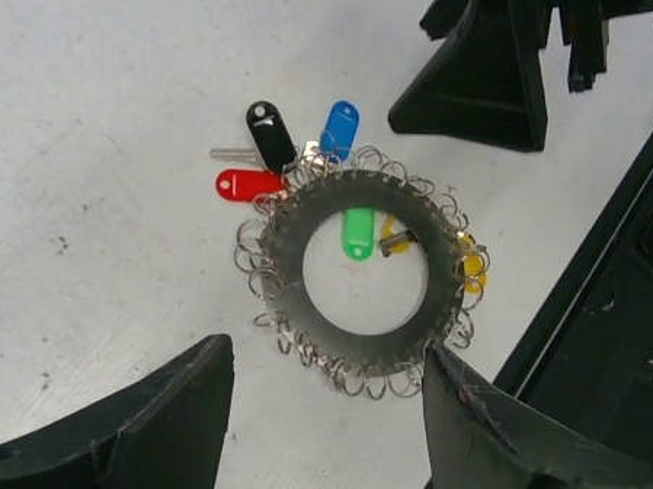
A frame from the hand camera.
Quick one: depth of the red-headed key at (236, 184), in centimetres? No need to be exact.
Answer:
37
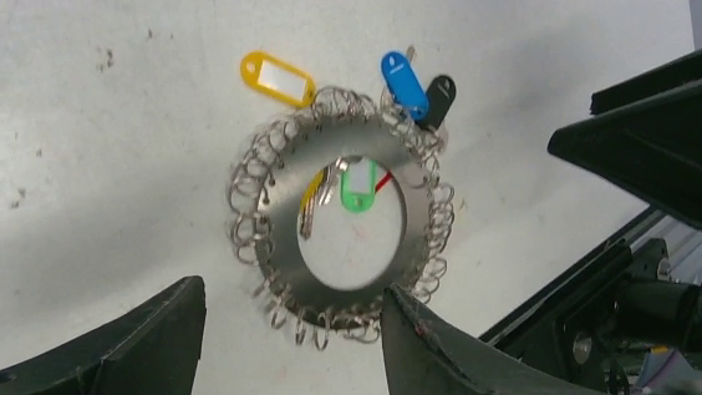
Quick one: depth of the blue key at (402, 82), in centimetres? No need to be exact.
Answer:
33
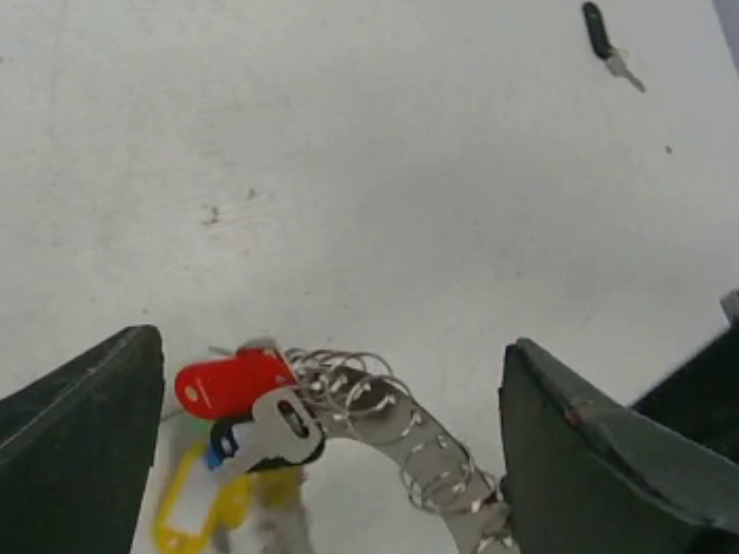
Quick one: depth of the red-headed key at (217, 388), in centimetres? No need to be exact.
Answer:
31
